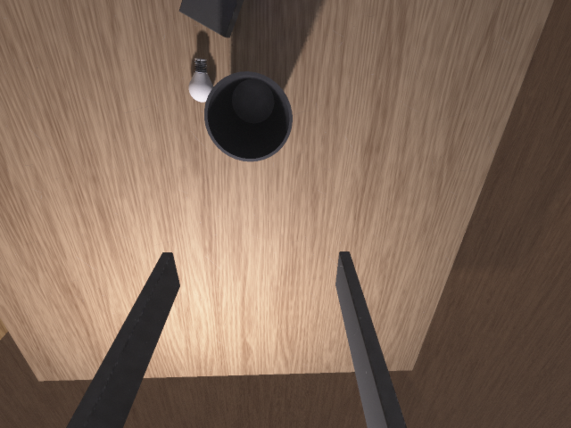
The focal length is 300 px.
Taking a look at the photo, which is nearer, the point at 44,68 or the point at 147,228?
the point at 44,68

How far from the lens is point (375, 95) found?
0.37 metres

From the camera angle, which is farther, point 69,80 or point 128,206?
point 128,206

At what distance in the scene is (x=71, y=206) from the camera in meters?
0.42

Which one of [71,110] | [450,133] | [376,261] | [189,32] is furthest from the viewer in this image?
[376,261]

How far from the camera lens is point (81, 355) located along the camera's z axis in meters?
0.57

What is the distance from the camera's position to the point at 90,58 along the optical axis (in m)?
0.34

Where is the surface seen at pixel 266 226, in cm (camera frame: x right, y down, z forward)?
(-2.9, 1.9, 45.4)

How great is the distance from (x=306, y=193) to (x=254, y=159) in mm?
149

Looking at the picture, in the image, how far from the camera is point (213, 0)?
0.913 feet

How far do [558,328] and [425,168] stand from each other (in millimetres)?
2468

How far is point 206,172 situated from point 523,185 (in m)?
1.68

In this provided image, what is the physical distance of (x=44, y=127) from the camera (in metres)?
0.37

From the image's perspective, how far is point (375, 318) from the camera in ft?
1.85

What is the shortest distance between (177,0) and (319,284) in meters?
0.43

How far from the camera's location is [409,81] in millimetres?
364

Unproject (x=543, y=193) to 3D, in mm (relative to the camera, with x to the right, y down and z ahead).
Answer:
(1296, -105, 1522)
